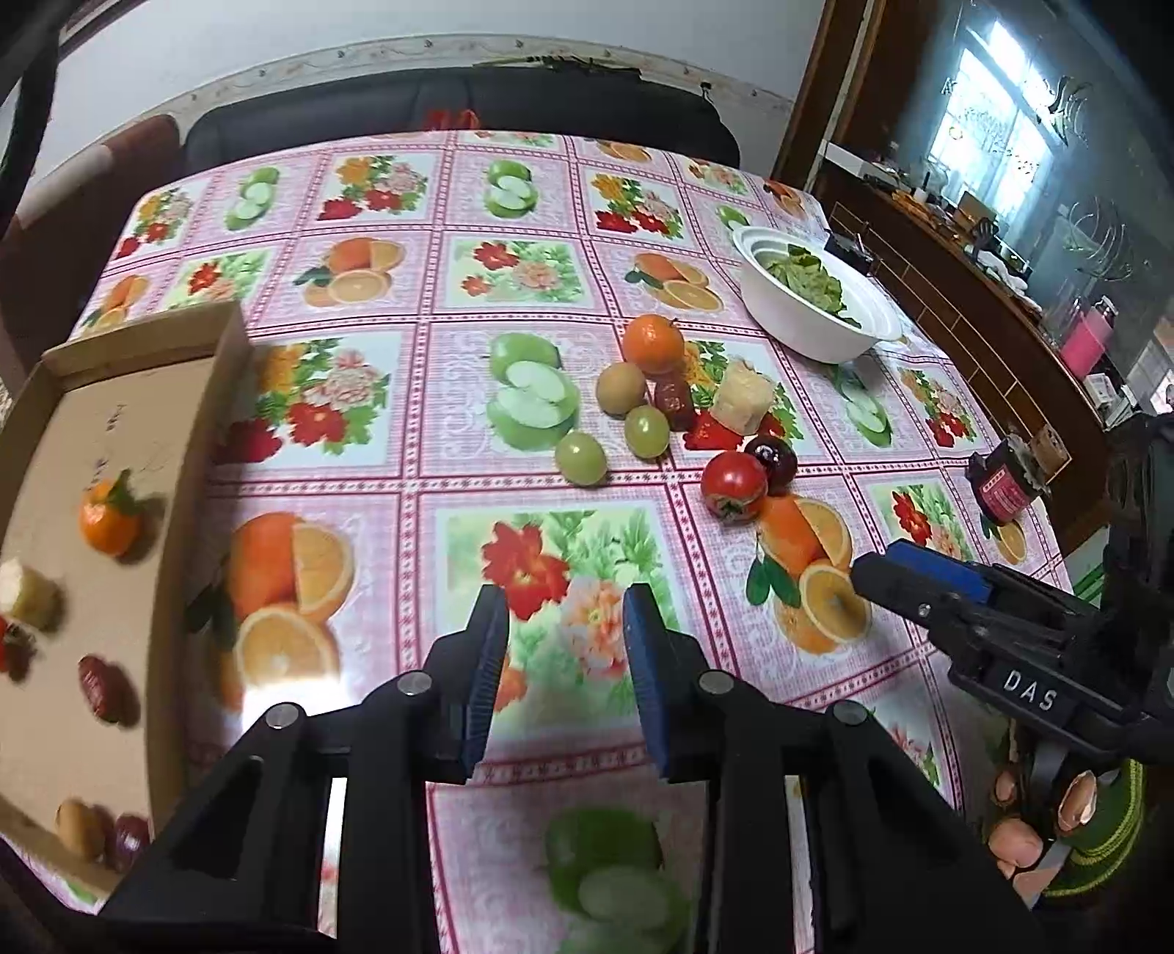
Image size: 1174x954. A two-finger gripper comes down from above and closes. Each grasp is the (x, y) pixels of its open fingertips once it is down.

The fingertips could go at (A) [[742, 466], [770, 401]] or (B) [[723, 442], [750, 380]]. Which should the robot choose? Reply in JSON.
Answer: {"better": "B", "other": "blocked"}

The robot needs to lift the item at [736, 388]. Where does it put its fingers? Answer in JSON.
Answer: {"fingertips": [[698, 384], [775, 433]]}

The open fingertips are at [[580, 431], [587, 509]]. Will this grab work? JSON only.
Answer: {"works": true}

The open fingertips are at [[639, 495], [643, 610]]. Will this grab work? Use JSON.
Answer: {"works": false, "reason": "misses"}

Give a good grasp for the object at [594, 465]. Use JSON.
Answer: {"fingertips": [[529, 453], [624, 481]]}

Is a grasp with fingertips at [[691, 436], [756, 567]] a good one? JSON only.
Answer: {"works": true}

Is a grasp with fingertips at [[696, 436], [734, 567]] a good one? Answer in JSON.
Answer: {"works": true}

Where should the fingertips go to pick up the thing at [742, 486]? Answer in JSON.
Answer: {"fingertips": [[682, 462], [767, 531]]}

